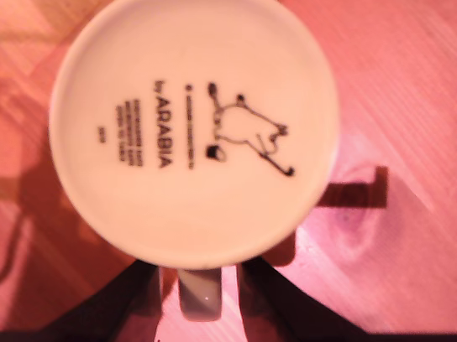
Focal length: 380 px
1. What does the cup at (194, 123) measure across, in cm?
About 6.7 centimeters, judging by the image.
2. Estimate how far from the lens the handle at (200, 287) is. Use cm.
It's 11.5 centimeters away.
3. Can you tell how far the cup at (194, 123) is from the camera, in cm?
Looks like 9.0 centimeters.
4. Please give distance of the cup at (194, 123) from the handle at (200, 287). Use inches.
Approximately 2.1 inches.
